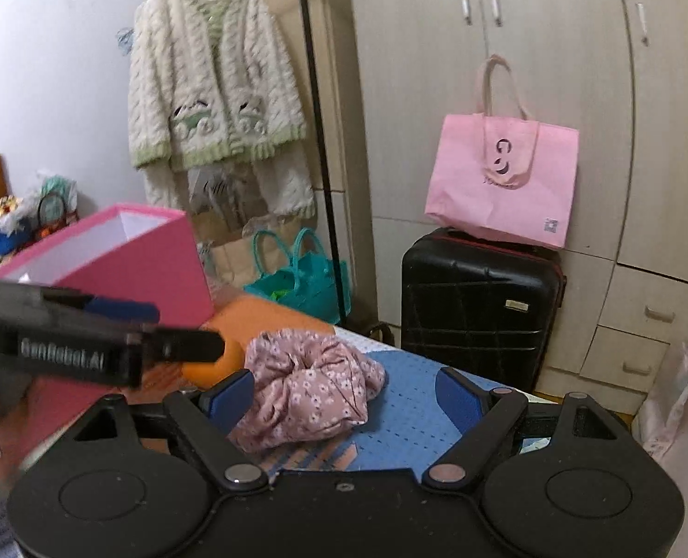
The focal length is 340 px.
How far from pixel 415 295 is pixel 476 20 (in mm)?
693

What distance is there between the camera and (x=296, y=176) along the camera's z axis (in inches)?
47.35

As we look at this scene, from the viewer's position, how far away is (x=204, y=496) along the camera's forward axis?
4.6 cm

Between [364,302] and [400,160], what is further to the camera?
[364,302]

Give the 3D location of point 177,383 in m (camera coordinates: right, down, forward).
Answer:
(-0.137, 0.085, 0.252)

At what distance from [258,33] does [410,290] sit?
0.93 metres

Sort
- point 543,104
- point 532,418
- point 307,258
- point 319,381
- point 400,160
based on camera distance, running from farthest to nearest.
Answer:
point 307,258 → point 400,160 → point 543,104 → point 319,381 → point 532,418

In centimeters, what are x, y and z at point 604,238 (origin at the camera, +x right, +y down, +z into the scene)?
(63.0, -10.6, 65.7)

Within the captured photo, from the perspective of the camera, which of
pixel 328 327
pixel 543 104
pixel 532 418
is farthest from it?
pixel 543 104

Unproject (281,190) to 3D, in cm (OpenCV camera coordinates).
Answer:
(-22.7, -32.4, 121.9)

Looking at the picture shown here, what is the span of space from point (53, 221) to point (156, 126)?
696mm

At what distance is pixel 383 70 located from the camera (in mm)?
793

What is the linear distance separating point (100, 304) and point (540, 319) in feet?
2.32

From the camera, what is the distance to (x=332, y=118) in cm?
107.9

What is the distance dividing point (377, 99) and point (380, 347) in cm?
78.7

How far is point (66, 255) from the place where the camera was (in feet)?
1.12

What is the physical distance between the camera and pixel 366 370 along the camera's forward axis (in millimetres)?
213

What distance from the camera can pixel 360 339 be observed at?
0.949ft

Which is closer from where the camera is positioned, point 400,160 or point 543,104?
point 543,104

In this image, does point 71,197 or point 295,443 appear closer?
point 295,443

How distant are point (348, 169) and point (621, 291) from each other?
3.090ft

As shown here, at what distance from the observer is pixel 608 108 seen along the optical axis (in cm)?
52.3

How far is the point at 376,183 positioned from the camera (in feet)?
3.18
